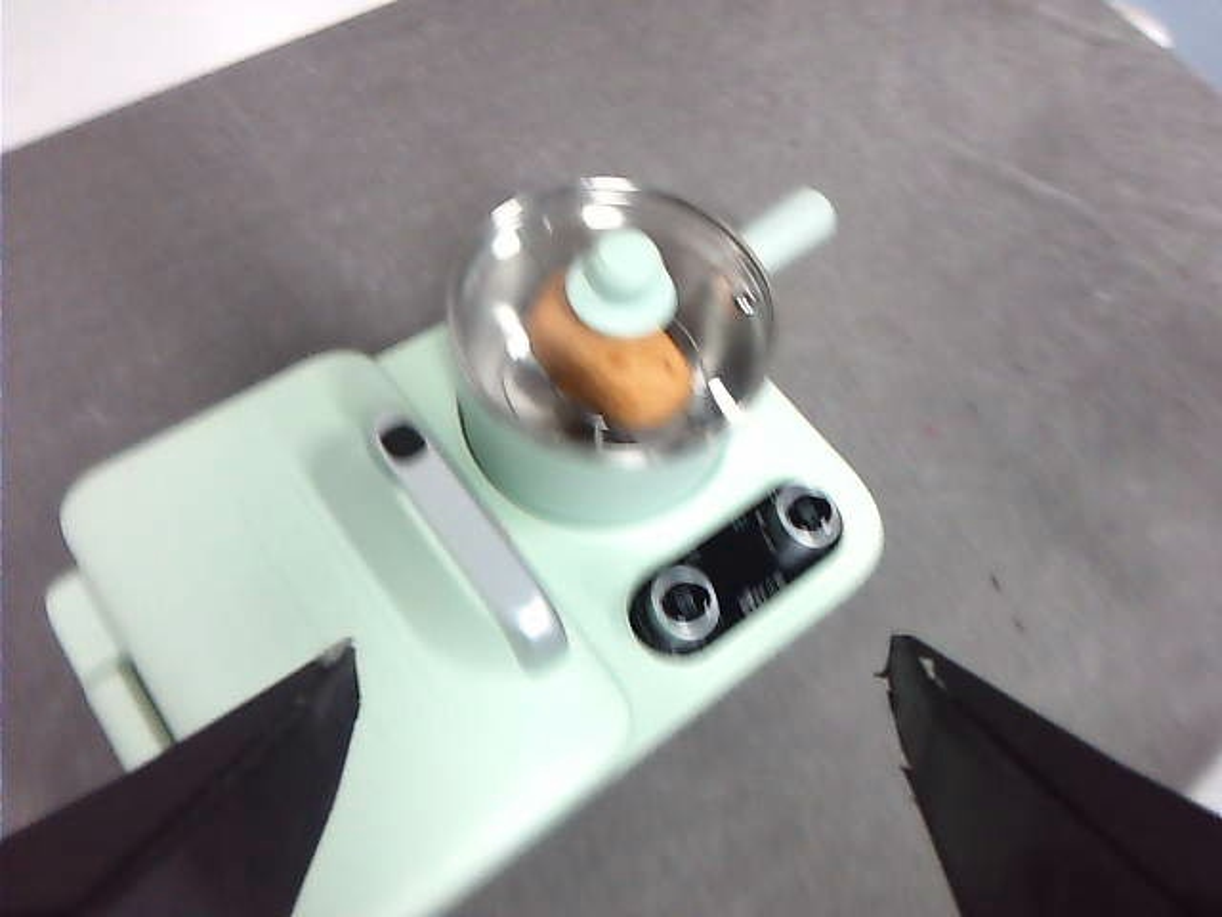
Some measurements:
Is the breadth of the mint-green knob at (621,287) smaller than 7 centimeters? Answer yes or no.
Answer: Yes.
